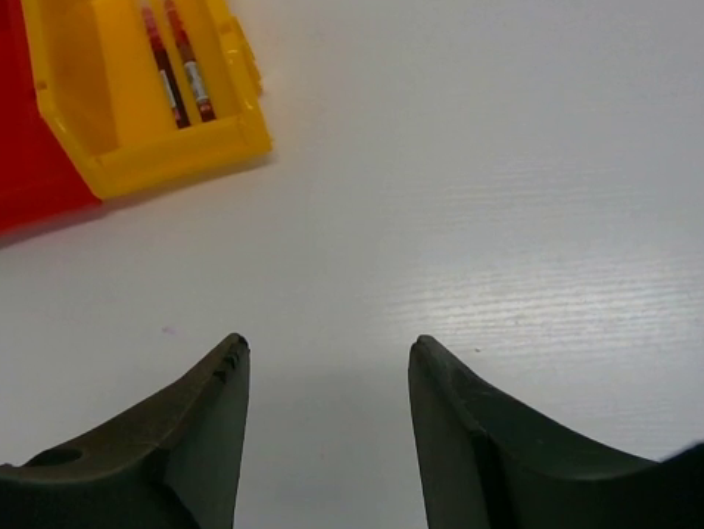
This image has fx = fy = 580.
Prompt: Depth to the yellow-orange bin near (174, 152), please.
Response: 14.0 inches

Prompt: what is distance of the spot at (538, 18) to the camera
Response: 15.1 inches

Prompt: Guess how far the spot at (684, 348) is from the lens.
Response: 13.3 inches

